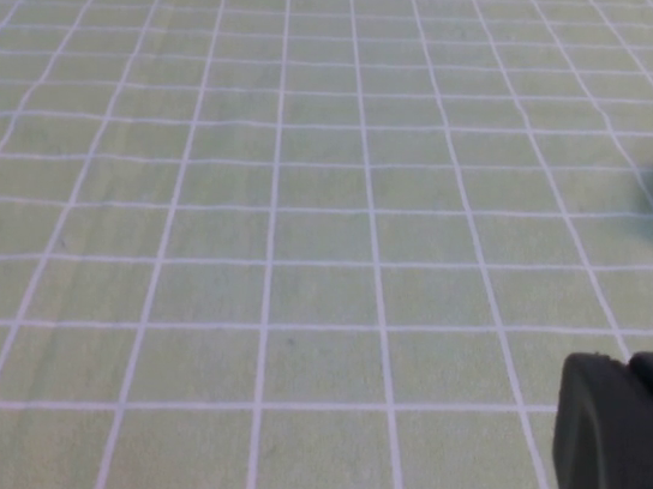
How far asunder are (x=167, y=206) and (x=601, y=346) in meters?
0.209

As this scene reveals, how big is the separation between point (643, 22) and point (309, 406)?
0.448 m

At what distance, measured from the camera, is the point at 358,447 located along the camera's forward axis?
0.824ft

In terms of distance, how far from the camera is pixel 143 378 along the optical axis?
0.273 metres

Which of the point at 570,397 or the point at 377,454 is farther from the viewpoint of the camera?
the point at 377,454

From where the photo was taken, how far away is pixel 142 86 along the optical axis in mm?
452

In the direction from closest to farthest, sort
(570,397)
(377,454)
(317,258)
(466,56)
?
(570,397) → (377,454) → (317,258) → (466,56)

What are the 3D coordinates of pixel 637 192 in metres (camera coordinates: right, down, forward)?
(0.163, -0.027, 0.378)

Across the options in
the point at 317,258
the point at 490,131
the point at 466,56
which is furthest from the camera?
the point at 466,56

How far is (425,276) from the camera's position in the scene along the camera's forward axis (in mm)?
322

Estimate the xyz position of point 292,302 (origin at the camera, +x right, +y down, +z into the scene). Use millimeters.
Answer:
(-15, 25, 307)

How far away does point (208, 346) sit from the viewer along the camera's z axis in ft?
0.937

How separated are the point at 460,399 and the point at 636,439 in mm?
191

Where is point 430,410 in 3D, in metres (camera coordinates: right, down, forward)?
(0.038, 0.061, 0.264)

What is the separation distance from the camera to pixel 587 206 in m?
0.367

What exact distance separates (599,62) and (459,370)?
312mm

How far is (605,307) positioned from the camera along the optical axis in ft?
1.016

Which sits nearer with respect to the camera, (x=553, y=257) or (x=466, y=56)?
(x=553, y=257)

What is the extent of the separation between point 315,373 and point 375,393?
2.4 cm

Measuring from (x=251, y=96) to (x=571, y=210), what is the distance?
0.665ft

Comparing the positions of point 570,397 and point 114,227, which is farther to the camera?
point 114,227

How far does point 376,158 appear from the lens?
397 millimetres

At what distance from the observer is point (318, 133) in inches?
16.35
